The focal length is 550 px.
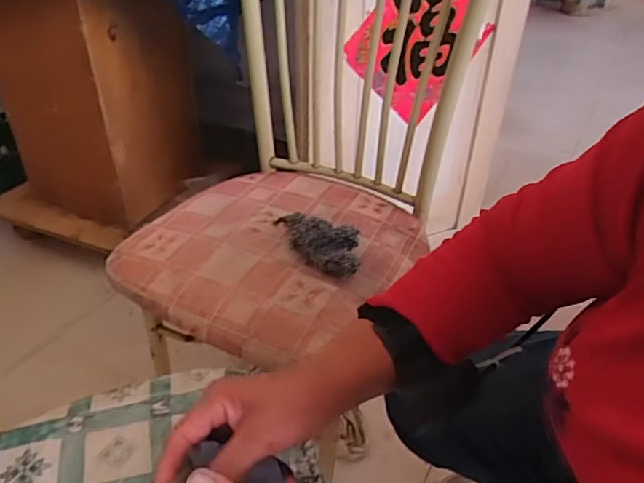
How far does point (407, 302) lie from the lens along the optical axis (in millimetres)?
436

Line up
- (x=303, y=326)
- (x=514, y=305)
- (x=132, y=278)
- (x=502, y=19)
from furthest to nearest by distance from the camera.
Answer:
1. (x=502, y=19)
2. (x=132, y=278)
3. (x=303, y=326)
4. (x=514, y=305)

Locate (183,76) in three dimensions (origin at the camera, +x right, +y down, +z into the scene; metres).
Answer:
(-0.366, -0.434, 1.444)

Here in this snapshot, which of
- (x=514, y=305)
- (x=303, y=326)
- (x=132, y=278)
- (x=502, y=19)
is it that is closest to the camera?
(x=514, y=305)

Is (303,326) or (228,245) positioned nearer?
(303,326)

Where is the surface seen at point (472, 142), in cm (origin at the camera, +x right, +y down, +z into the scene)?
(36.0, -23.7, 130.9)

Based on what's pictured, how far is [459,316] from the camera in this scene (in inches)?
16.92

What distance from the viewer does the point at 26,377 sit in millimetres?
1032

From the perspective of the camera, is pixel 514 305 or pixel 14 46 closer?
pixel 514 305

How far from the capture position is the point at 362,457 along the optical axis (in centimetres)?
95.8

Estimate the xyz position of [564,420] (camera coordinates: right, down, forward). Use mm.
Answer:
(153, 113, 346)

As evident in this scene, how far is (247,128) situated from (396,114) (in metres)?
0.705

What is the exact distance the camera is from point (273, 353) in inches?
23.60

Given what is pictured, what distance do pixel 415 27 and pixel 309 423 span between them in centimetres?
85.4

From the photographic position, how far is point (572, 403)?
336mm

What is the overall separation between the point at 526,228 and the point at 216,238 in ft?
1.475

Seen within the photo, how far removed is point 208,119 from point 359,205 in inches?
37.75

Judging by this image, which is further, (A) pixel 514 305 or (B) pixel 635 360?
(A) pixel 514 305

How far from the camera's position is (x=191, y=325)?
643 millimetres

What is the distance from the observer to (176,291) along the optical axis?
26.50 inches

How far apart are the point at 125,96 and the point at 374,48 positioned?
0.650 m

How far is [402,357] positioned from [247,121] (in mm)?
1380

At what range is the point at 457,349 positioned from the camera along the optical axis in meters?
0.435
